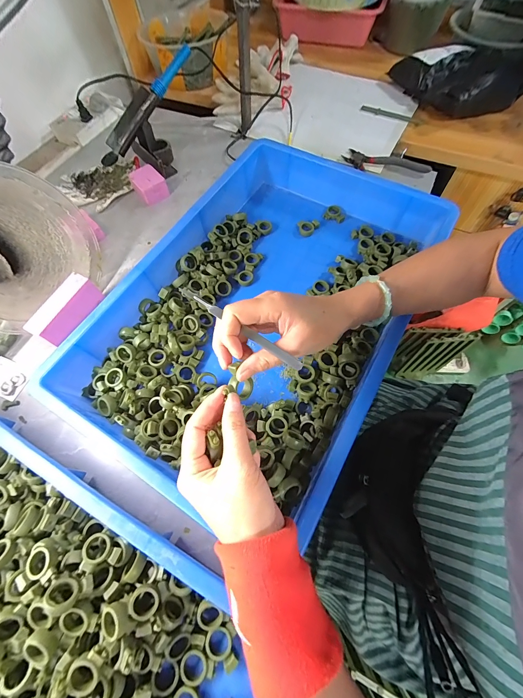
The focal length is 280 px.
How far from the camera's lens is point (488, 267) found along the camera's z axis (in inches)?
12.67

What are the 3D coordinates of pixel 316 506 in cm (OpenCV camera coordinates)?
(5.5, 15.7, 28.3)

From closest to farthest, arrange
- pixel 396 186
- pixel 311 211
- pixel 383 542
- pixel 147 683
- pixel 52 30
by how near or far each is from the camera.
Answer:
1. pixel 147 683
2. pixel 383 542
3. pixel 396 186
4. pixel 311 211
5. pixel 52 30

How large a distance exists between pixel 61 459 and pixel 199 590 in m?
0.258

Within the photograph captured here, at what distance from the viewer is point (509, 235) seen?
0.311 m

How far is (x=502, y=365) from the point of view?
1172 millimetres

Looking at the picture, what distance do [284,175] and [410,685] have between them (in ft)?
2.665

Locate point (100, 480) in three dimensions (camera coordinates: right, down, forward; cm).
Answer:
(-21.0, 17.1, 37.2)

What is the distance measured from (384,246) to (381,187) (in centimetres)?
10.1

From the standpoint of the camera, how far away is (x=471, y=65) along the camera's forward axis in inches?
24.99

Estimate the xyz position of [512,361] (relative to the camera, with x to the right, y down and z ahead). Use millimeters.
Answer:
(1025, 51, 1161)

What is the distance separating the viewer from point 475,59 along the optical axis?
2.108 feet

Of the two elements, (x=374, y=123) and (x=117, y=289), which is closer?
(x=117, y=289)

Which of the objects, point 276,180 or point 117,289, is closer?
point 117,289

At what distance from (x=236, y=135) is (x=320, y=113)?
0.681 ft

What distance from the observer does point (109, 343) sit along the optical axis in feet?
1.386

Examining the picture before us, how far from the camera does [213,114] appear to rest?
0.700 m

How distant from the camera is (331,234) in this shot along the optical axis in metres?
0.523

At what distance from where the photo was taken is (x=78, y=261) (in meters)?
0.478

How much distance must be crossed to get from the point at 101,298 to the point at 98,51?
0.796 meters

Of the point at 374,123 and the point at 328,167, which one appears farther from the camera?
the point at 374,123

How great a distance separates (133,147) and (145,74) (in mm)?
324

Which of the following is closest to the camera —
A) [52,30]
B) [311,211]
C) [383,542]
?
[383,542]
